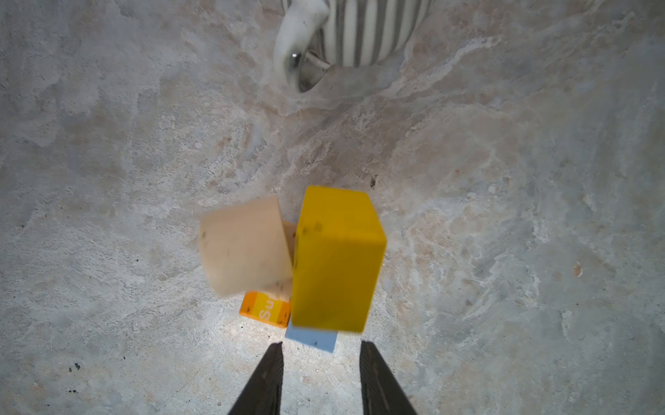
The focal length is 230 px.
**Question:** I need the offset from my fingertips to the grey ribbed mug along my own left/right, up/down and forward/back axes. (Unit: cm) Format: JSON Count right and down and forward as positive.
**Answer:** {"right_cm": 0.8, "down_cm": -11.8, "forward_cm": 9.8}

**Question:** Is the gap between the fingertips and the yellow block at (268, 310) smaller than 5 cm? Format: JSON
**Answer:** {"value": false}

